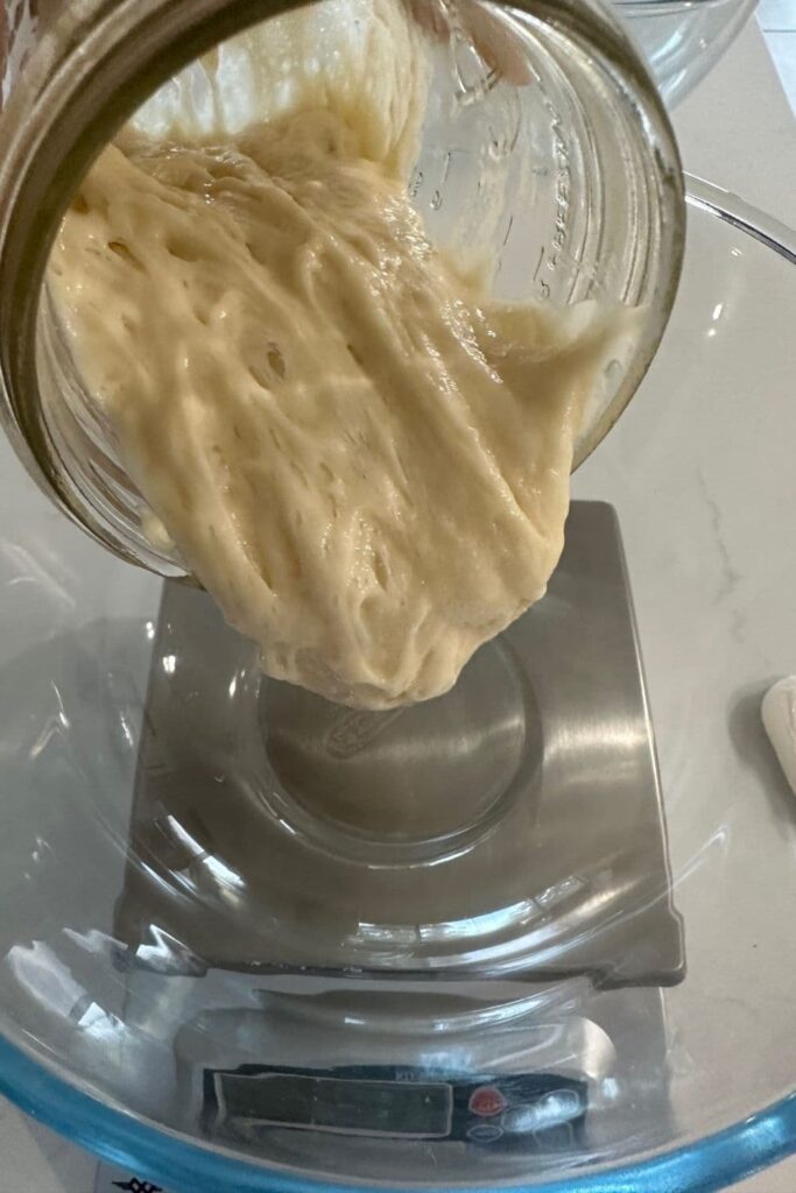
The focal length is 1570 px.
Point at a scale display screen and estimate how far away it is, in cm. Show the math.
Location: (338, 1103)
Edge pixels: (216, 1094), (452, 1110)
Size in the image = √((452 − 216)² + (1110 − 1094)²) = 237 px
True size ≈ 6.3 cm
Distance = focal length × true size / size in the image = 1570 × 6.3 / 237 = 41.7 cm
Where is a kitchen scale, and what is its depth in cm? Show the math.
Location: (404, 894)
Edge pixels: (176, 1123), (639, 669)
Size in the image = √((639 − 176)² + (1123 − 669)²) = 648 px
True size ≈ 20.6 cm
Distance = focal length × true size / size in the image = 1570 × 20.6 / 648 = 49.9 cm
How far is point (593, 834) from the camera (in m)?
0.52
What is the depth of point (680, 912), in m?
0.48
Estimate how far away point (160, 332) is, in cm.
39.2
